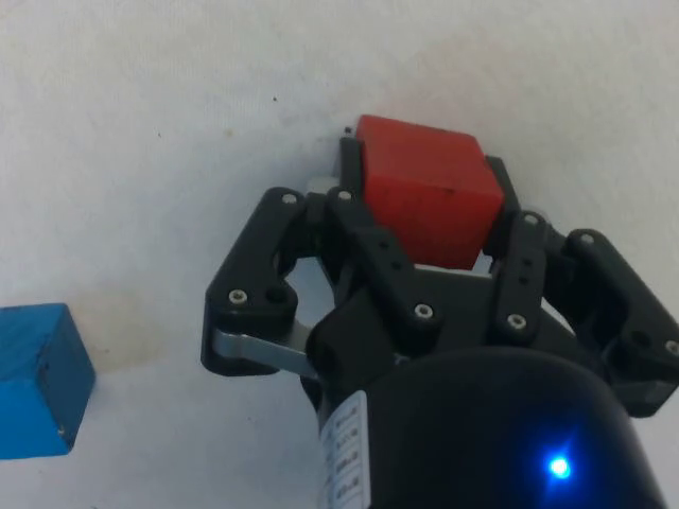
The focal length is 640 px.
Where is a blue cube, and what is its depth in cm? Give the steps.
Location: (37, 376)
Endpoints: (47, 304), (47, 456)
Size in the image = 456 - 304 = 152 px
True size ≈ 6.8 cm
Distance from the camera = focal length · true size / size in the image = 640 · 6.8 / 152 = 28.6 cm
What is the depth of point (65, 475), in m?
0.381
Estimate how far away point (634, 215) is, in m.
0.295
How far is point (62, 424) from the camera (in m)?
0.288
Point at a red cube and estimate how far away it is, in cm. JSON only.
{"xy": [427, 203], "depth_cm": 20.8}
